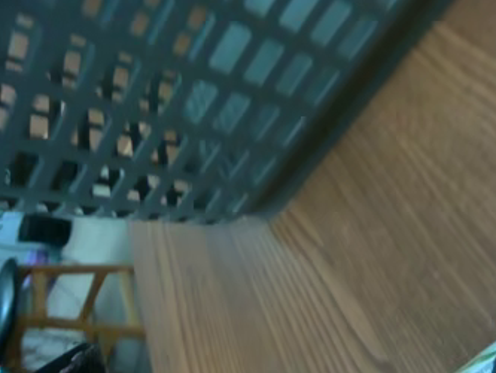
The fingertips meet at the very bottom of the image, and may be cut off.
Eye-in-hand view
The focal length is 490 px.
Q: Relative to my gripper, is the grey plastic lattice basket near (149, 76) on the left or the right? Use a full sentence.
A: With the gripper as reference, the grey plastic lattice basket sits to the left.
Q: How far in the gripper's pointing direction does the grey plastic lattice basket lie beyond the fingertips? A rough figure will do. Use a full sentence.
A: In the gripper's forward direction, the gap from the tips to the grey plastic lattice basket measures 17 cm.
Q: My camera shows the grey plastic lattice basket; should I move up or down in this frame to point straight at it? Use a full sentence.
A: For pointing at the grey plastic lattice basket, the required shift in the wrist image is up.
